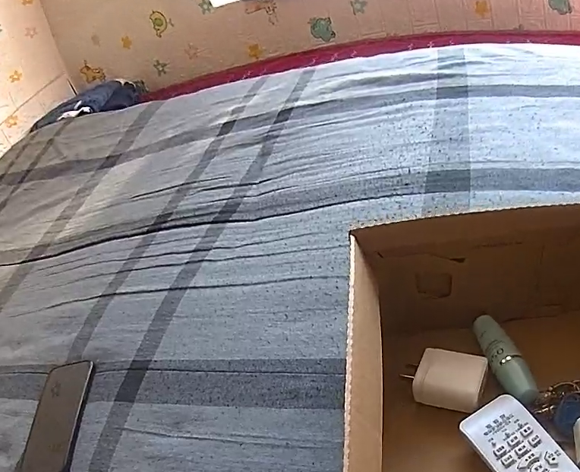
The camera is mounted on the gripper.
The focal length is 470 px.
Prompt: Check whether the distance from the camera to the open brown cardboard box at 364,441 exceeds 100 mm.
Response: yes

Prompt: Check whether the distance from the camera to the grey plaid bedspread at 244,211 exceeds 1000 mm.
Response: no

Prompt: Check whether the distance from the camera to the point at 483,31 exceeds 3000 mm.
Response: no

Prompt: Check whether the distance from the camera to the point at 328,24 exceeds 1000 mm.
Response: yes

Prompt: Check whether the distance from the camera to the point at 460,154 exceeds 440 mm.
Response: yes

